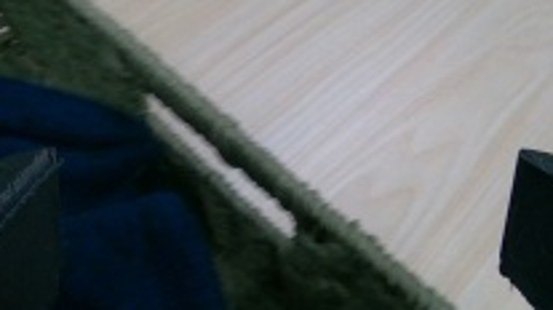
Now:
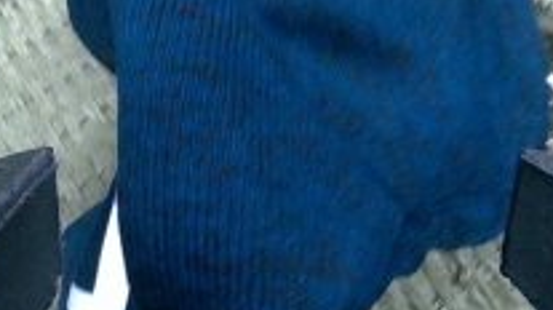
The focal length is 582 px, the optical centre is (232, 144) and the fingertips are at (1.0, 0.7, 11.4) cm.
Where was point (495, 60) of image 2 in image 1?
[177, 299]
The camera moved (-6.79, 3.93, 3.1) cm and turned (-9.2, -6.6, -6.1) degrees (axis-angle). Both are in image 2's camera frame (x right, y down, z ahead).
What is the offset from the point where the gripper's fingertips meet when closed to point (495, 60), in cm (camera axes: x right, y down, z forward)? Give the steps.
Same point in image 1: (177, 299)
Lens distortion: small
With the camera's turn undone = (177, 299) rotated by (9.2, 6.6, 6.1) degrees = (234, 199)
Shift in x = 234 − 495 = -261 px
Pixels from centre = 234 − 232 = 2 px
Depth = (focal length × move right − pixels from centre × move ahead) ÷ shift = (582 × (-6.79) − 2 × 3.1) ÷ (-261) = (-3951.78 − 6.2) ÷ (-261) = -3957.98 ÷ (-261) = 15.2 cm
Right of the camera = (x − centre x) × depth ÷ focal length = (495 − 232) × 15.2 ÷ 582 = 6.9 cm
Down from the camera = (y − centre y) × depth ÷ focal length = (60 − 144) × 15.2 ÷ 582 = -2.2 cm
Offset = (right, down, depth) − fingertips = (6.9, -2.2, 15.2) − (1.0, 0.7, 11.4) = (5.9, -2.9, 3.8) cm
If I closed now, would that point be between the fingertips? no
